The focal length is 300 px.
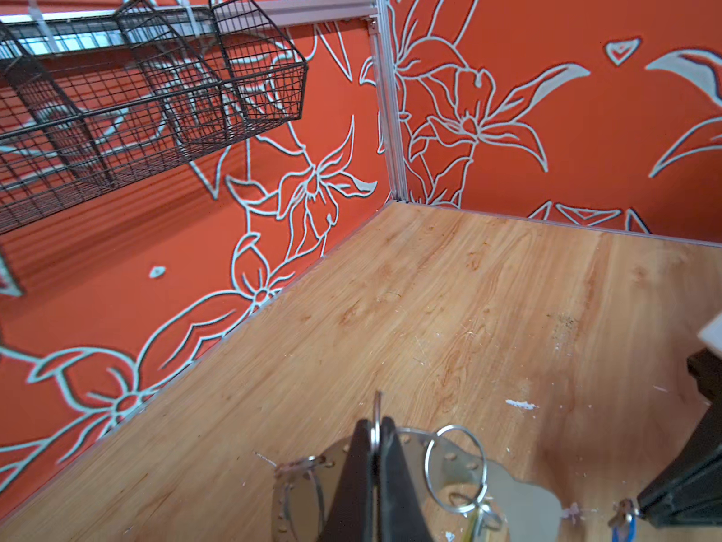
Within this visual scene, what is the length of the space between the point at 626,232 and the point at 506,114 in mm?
303

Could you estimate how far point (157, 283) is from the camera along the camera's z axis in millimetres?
447

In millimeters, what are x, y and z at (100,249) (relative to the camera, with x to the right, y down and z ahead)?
(-322, -25, 390)

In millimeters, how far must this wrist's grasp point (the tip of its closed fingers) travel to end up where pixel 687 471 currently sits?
200

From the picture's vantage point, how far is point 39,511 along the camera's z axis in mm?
356

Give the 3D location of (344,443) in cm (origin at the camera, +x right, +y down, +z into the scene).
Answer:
(-0.5, 5.3, 10.2)

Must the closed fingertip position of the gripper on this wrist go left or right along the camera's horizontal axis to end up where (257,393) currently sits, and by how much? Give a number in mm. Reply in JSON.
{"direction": "left", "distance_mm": 138}

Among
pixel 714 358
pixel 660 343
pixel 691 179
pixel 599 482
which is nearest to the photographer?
pixel 714 358

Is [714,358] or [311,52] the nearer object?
[714,358]

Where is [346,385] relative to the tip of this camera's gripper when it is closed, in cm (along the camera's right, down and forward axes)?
(-2.1, 8.7, 29.4)

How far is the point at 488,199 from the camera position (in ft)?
2.328

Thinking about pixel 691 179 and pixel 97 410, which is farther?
pixel 691 179

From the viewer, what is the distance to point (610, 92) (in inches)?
18.85

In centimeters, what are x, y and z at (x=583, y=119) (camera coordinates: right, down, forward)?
(40.1, -25.6, 51.9)

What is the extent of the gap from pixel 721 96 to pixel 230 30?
703 mm

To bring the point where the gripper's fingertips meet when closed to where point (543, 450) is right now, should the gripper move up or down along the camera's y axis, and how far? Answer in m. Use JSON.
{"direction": "down", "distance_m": 0.111}

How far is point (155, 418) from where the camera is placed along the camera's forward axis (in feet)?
1.363

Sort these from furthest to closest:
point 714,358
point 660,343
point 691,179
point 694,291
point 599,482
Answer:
point 691,179 → point 694,291 → point 660,343 → point 599,482 → point 714,358

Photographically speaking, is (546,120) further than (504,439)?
Yes

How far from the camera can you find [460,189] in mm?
740

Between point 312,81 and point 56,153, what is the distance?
39.4 cm

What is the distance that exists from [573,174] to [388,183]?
42.2 cm

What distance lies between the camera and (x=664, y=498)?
0.167 m

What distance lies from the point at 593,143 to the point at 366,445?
0.671 m

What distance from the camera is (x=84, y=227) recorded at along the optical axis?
14.69 inches

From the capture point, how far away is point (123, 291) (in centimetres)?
41.8

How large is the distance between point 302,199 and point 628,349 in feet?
1.801
